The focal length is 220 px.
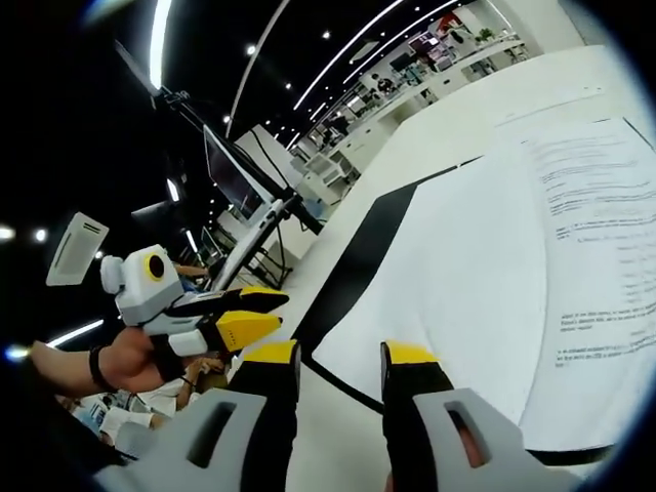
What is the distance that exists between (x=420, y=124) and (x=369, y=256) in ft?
1.93

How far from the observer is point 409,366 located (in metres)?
0.08

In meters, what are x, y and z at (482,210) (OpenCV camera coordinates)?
(0.142, -0.039, 0.174)

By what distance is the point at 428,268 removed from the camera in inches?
7.38

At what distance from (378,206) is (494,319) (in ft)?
1.02

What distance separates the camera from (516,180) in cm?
15.2

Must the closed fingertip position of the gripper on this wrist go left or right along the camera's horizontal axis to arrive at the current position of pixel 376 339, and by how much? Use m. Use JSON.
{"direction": "right", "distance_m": 0.031}

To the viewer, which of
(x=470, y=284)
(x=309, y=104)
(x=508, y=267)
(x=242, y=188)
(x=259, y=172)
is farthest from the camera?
(x=309, y=104)

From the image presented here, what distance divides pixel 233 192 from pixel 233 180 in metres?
0.09

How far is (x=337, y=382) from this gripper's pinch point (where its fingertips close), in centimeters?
7.8

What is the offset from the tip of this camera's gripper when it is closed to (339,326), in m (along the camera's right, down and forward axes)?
(0.000, 0.021, 0.102)

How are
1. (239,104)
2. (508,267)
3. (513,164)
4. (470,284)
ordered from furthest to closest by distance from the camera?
(239,104) → (513,164) → (470,284) → (508,267)

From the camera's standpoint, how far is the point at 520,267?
109mm

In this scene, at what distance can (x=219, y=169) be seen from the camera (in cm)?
47.8

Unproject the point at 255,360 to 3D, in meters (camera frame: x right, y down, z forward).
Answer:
(-0.036, 0.049, 0.085)

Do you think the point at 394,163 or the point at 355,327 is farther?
the point at 394,163

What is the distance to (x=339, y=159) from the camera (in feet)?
9.91

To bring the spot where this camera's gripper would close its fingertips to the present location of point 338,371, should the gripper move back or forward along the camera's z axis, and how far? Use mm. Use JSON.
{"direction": "forward", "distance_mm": 52}

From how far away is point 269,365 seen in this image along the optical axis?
81 mm

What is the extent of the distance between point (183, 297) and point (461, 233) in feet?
0.98

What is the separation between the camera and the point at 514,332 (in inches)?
3.42

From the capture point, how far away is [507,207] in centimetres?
14.6

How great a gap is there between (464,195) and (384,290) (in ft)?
0.47

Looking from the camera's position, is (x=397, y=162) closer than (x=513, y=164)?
No

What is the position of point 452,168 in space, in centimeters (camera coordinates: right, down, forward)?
(17.5, -12.4, 27.6)

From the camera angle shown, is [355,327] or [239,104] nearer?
[355,327]

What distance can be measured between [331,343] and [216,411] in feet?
0.59
